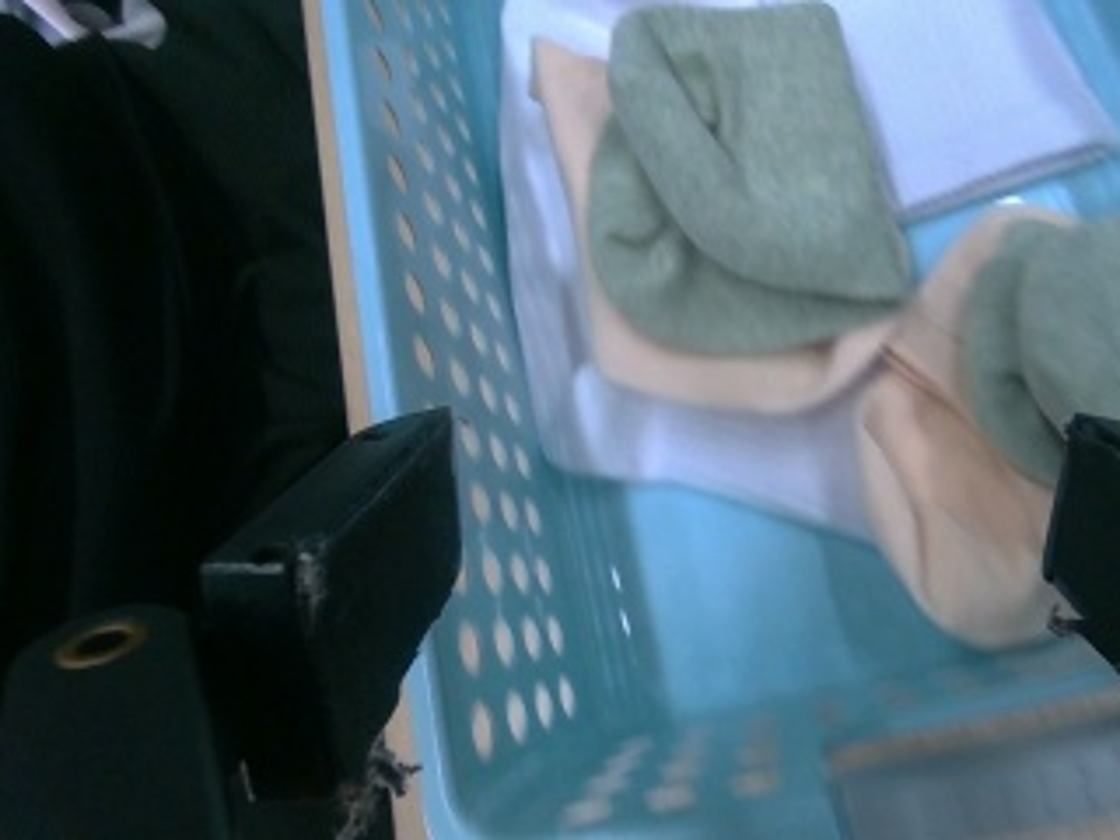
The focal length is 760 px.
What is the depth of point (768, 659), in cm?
19.8
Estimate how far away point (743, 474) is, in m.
0.204
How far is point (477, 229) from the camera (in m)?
0.213
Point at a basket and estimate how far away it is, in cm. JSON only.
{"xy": [680, 642], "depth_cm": 20.2}
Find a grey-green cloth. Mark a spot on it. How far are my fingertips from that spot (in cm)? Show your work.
Where the fingertips would meet: at (738, 463), depth ≈ 11.2 cm
Grey-green cloth: at (747, 250), depth ≈ 17.9 cm
Ahead = object depth − fingertip depth = 17.9 − 11.2 = 6.7 cm
Right of the fingertips ≈ 0.8 cm
Down from the fingertips ≈ -4.6 cm
Total distance = √(ahead² + right² + down²) = √(6.7² + 0.8² + (-4.6)²) = 8.2 cm
